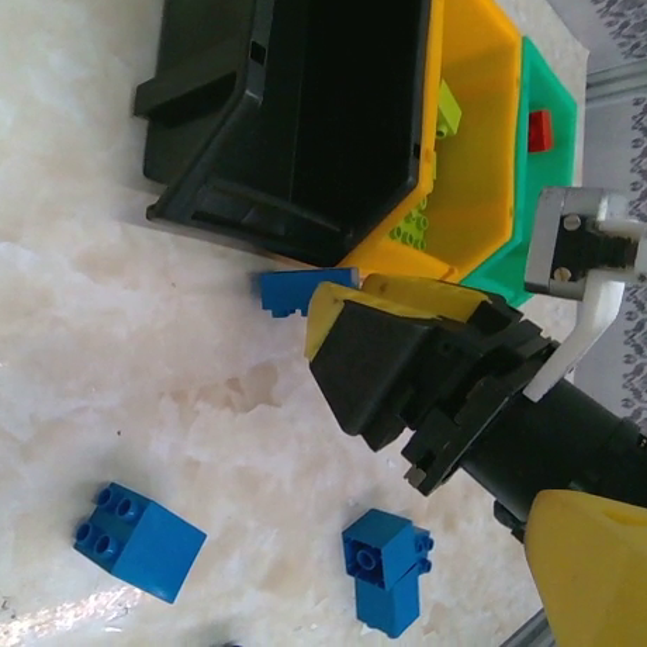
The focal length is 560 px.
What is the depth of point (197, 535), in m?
0.243
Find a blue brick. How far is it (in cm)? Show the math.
Pixel: (383, 545)
Opposite edges: (346, 530), (415, 565)
Span in the image = √((415 - 346)² + (565 - 530)²) = 77 px
Actual span ≈ 5.3 cm
Depth = focal length × actual span / span in the image = 560 × 5.3 / 77 = 38.5 cm
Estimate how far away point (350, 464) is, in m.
0.376
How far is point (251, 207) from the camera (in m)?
0.249
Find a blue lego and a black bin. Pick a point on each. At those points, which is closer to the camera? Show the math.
Blue lego: at (132, 535), depth ≈ 22.1 cm
Black bin: at (279, 104), depth ≈ 31.6 cm
Compare the depths: 22.1 < 31.6
Closer to the camera: blue lego
